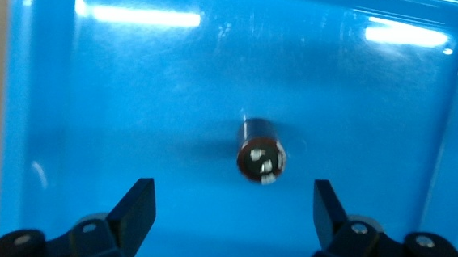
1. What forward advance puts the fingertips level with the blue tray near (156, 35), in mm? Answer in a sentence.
The axial distance from the jaws to the blue tray near (156, 35) is 62 mm.
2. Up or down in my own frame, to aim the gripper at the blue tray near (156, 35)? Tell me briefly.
It's up.
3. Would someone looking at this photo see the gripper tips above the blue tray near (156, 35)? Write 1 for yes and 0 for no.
0.
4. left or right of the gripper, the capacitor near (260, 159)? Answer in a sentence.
The lateral correction needed for the capacitor near (260, 159) is to the right.
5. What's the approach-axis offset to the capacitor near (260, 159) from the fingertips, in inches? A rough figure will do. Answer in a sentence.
The forward offset of the capacitor near (260, 159) from the gripper's fingertips along the approach axis is 1 in.
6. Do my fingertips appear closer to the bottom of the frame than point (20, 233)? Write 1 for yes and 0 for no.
0.
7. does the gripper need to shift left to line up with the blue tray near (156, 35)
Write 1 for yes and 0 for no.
1
